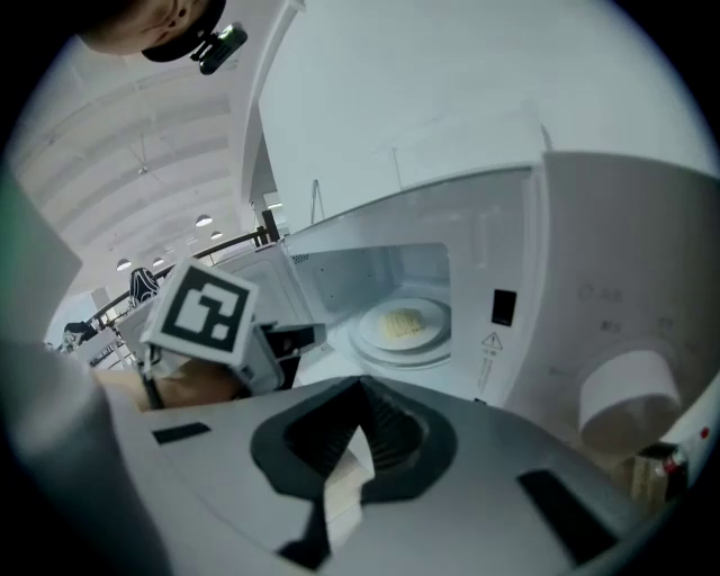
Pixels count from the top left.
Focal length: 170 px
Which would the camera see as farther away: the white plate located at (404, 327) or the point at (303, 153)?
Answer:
point at (303, 153)
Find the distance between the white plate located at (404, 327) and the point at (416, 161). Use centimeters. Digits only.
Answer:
39.3
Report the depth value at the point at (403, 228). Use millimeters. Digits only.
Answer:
113
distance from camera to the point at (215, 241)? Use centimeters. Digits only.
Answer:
484.1
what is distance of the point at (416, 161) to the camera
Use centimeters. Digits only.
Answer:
35.0
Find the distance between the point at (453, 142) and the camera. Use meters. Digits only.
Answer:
0.267
